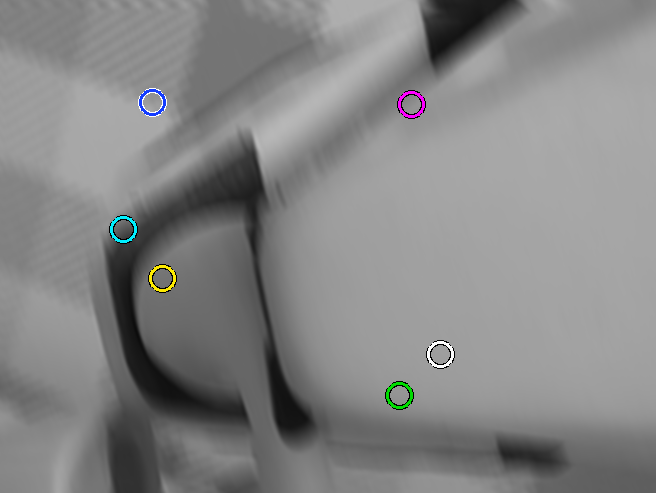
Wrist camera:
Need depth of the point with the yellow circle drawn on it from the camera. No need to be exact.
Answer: 8 cm
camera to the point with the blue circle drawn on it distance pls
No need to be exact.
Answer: 73 cm
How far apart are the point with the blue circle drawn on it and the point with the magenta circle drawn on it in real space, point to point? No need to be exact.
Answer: 68 cm
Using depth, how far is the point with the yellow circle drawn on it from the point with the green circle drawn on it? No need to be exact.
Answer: 2 cm
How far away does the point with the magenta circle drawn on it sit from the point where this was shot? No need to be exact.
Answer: 7 cm
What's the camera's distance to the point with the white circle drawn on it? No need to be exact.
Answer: 7 cm
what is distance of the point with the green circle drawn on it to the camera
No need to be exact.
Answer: 7 cm
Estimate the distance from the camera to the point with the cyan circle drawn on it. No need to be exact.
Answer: 8 cm
